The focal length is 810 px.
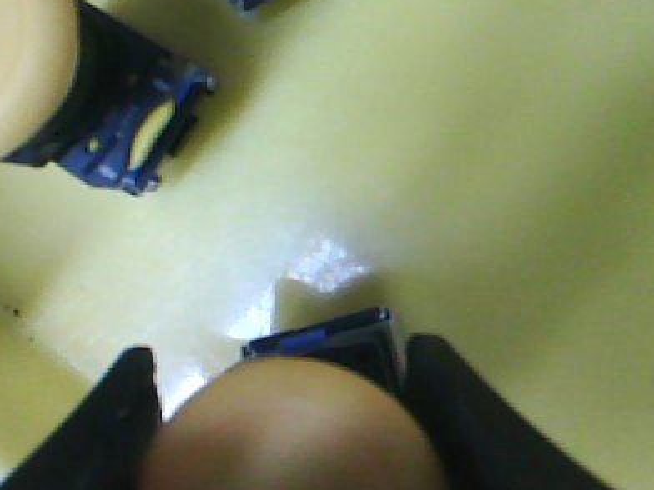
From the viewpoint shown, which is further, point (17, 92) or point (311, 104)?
point (311, 104)

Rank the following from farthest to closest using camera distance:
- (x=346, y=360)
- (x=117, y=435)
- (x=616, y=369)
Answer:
1. (x=616, y=369)
2. (x=346, y=360)
3. (x=117, y=435)

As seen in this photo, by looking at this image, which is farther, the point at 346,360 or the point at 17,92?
the point at 346,360

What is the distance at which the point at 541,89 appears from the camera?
0.560ft

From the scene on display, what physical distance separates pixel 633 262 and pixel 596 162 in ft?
0.07

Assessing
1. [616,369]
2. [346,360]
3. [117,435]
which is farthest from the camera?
[616,369]

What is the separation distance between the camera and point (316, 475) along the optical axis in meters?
0.09

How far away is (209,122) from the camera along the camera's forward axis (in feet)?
0.59

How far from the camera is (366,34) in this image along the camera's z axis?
175 mm

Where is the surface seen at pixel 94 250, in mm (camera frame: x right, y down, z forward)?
(-53, 1, 183)

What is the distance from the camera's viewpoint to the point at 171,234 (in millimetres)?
181

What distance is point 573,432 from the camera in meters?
0.17

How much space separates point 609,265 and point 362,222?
0.165ft

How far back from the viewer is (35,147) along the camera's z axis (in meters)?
0.13

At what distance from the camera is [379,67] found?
0.574 feet

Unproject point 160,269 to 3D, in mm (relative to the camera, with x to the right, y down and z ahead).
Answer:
(-37, 5, 181)

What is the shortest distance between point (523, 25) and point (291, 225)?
0.07m

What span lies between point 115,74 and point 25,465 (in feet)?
0.25

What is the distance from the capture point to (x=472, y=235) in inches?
6.80

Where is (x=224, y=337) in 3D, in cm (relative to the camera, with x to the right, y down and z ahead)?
(-2.2, 2.0, 17.9)

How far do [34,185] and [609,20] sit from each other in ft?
0.43

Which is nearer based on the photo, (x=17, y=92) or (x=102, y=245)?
(x=17, y=92)

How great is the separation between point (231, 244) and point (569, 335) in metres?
0.07
